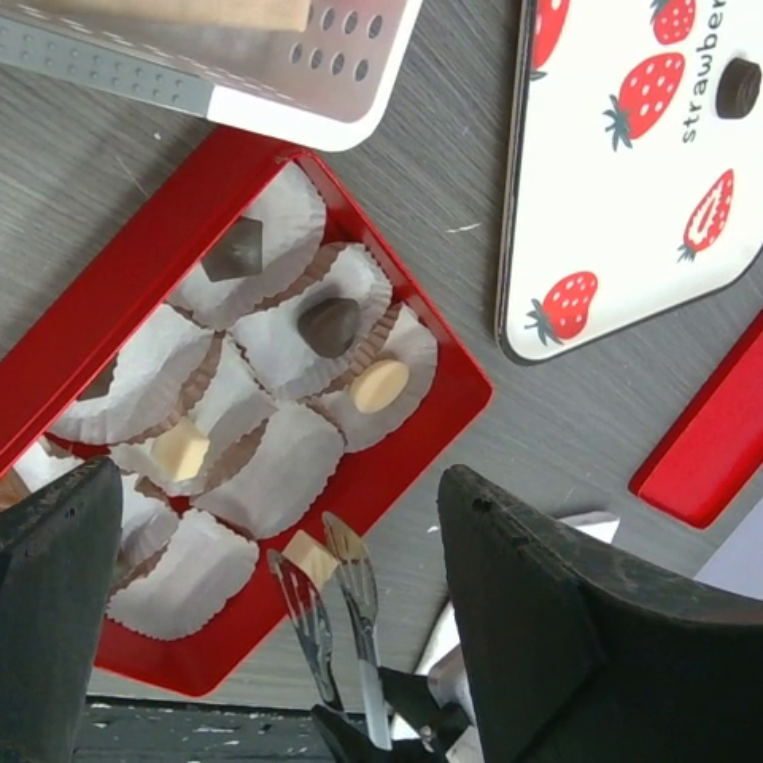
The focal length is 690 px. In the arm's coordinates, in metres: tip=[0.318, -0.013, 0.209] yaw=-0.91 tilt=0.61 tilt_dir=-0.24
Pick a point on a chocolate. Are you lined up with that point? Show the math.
Chocolate: pixel (329, 321)
Going straight down, the gripper lands at: (70, 237)
Gap right in the picture: about 0.121 m
Gap up in the picture: about -0.058 m
Picture right, in the arm's axes = (cos(yaw), sin(yaw)) = (cos(-0.91), sin(-0.91)) = (0.614, -0.790)
Picture up, in the arm's axes = (-sin(yaw), cos(yaw)) = (0.790, 0.614)
Move = gap right * picture right + gap up * picture up = 0.121 * (0.614, -0.790) + (-0.058) * (0.790, 0.614) = (0.028, -0.131) m
Target = tip + move = (0.318, -0.013) + (0.028, -0.131) = (0.346, -0.144) m
Length of the move = sqrt(0.028^2 + (-0.131)^2) = 0.134 m
Lined up (within 0.02 m)? 0.134 >= 0.02, so no
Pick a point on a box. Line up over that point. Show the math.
Box: pixel (178, 223)
Going straight down, the gripper lands at: (70, 237)
Gap right in the picture: about 0.035 m
Gap up in the picture: about 0.011 m
Picture right, in the arm's axes = (cos(yaw), sin(yaw)) = (cos(-0.91), sin(-0.91)) = (0.614, -0.790)
Picture up, in the arm's axes = (-sin(yaw), cos(yaw)) = (0.790, 0.614)
Move = gap right * picture right + gap up * picture up = 0.035 * (0.614, -0.790) + 0.011 * (0.790, 0.614) = (0.030, -0.021) m
Target = tip + move = (0.318, -0.013) + (0.030, -0.021) = (0.348, -0.034) m
Length of the move = sqrt(0.030^2 + (-0.021)^2) = 0.037 m
Lined up already (within 0.02 m)? 0.037 >= 0.02, so no
